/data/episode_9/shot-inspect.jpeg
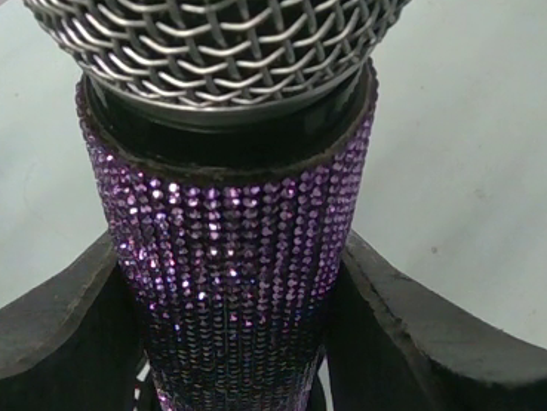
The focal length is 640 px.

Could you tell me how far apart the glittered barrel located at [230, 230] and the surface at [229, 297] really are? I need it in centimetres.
approximately 1.6 cm

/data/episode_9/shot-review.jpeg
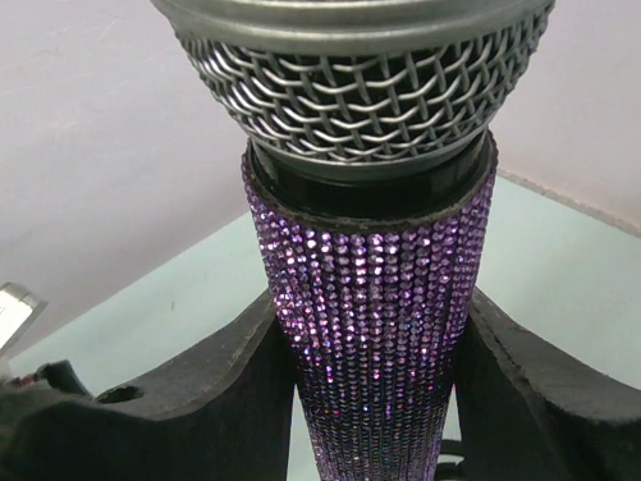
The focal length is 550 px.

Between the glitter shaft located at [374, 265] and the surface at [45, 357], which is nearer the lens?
the glitter shaft located at [374, 265]

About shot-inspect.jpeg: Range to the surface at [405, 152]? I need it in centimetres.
approximately 44.8 cm

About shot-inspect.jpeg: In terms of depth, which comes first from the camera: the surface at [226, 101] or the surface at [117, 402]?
the surface at [226, 101]

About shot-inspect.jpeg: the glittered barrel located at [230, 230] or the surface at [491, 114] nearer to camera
the glittered barrel located at [230, 230]

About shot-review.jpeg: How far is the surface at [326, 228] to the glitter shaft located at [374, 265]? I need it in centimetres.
approximately 0.9 cm

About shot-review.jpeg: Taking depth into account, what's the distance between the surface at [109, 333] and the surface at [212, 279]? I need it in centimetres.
approximately 13.5 cm

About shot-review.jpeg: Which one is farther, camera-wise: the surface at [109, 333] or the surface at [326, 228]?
the surface at [109, 333]

